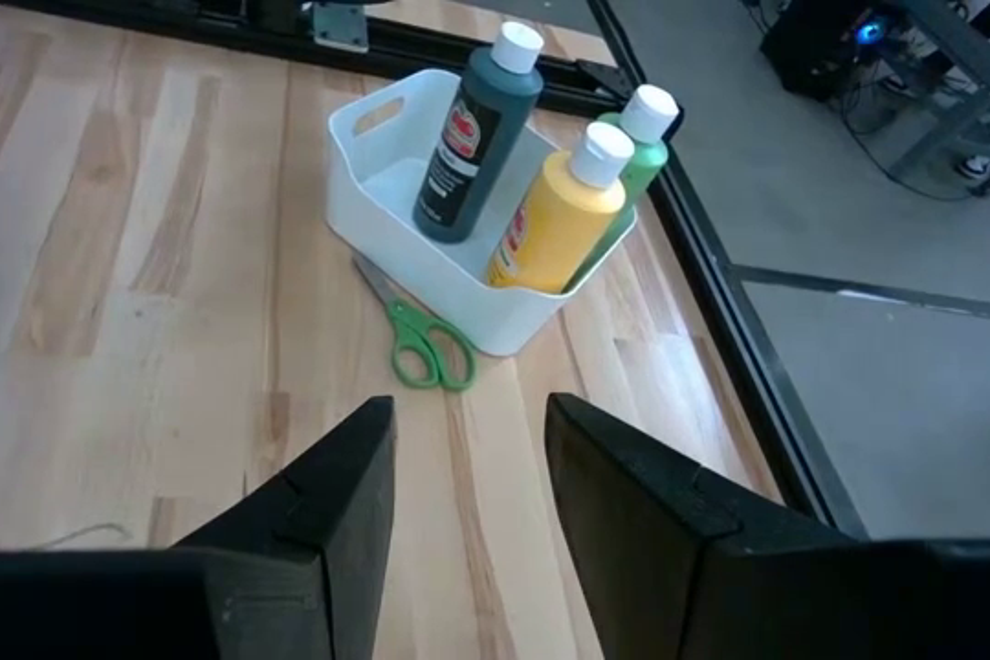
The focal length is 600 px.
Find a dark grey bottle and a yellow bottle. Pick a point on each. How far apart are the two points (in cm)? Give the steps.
Dark grey bottle: pixel (499, 88), depth ≈ 35.7 cm
Yellow bottle: pixel (572, 202), depth ≈ 30.9 cm
Offset across the image ≈ 8.5 cm
Depth offset = 35.7 - 30.9 = 4.8 cm
Distance = √(offset across the image² + depth offset²) = √(8.5² + 4.8²) = 9.8 cm
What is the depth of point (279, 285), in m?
0.40
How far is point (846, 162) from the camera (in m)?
2.82
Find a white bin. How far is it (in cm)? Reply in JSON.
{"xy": [378, 164], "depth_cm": 47.2}
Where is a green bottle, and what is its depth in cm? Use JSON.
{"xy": [646, 118], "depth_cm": 34.2}
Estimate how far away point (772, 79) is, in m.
3.15
